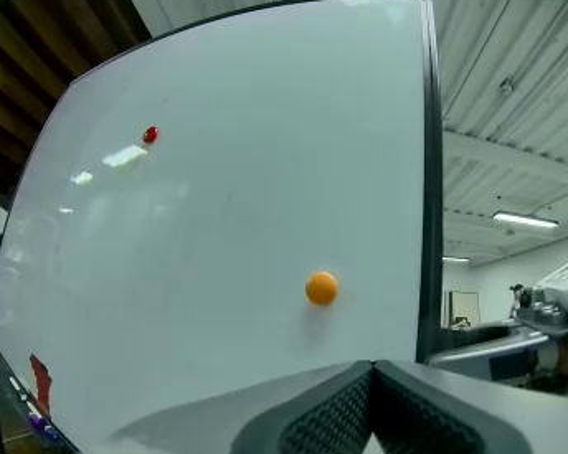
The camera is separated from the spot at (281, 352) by 0.285 m.
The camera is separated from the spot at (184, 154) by 0.396 m.
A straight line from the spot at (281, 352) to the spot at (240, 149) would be 0.287 m long.
